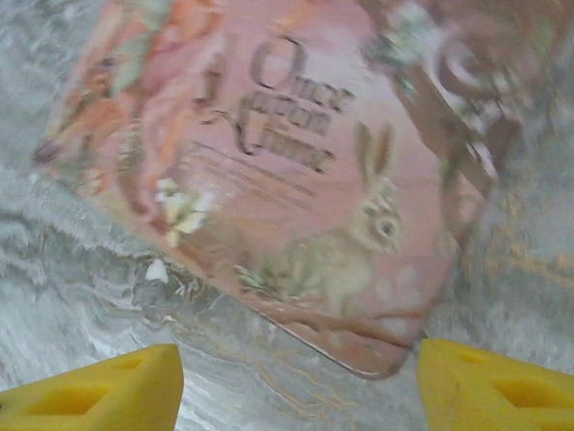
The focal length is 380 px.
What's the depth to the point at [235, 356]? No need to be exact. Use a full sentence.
The point at [235, 356] sits 10in from the camera.
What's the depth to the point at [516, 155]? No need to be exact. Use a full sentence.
The point at [516, 155] sits 8in from the camera.
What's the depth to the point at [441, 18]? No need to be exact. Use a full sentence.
The point at [441, 18] sits 6in from the camera.
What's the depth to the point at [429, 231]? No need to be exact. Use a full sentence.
The point at [429, 231] sits 6in from the camera.
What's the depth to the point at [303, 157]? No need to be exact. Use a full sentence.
The point at [303, 157] sits 7in from the camera.
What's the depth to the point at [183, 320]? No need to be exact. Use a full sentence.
The point at [183, 320] sits 11in from the camera.
